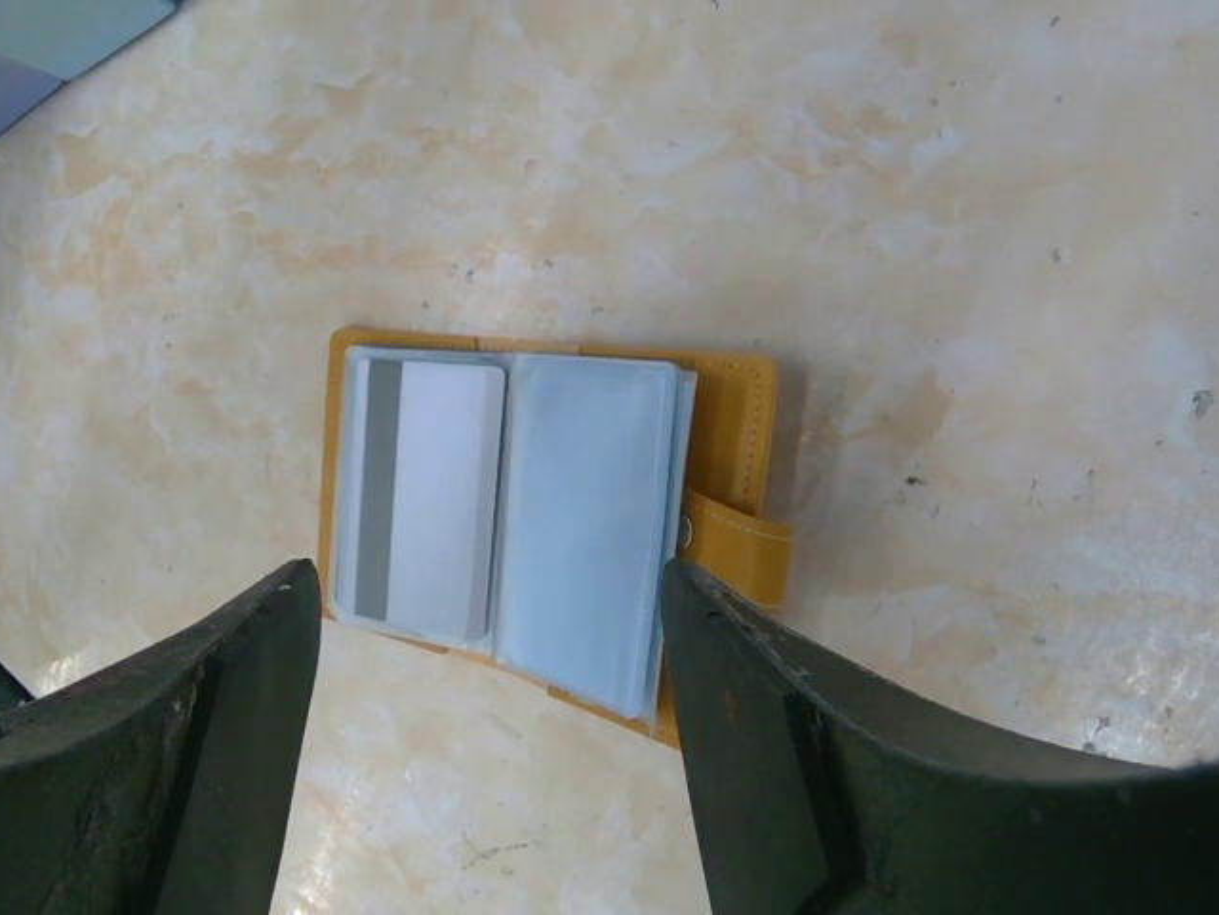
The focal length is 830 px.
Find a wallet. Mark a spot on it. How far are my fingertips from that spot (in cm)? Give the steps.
Where the fingertips would meet: pixel (490, 577), depth ≈ 14.9 cm
Wallet: pixel (621, 395), depth ≈ 21.4 cm
Forward = object depth - fingertip depth = 21.4 - 14.9 = 6.5 cm
Right of the fingertips ≈ 3.2 cm
Down from the fingertips ≈ -3.8 cm
Distance = sqrt(forward^2 + right^2 + down^2) = sqrt(6.5^2 + 3.2^2 + (-3.8)^2) = 8.2 cm
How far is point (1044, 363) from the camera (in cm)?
19.3
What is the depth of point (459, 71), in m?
0.267
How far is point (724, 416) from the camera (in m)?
0.207
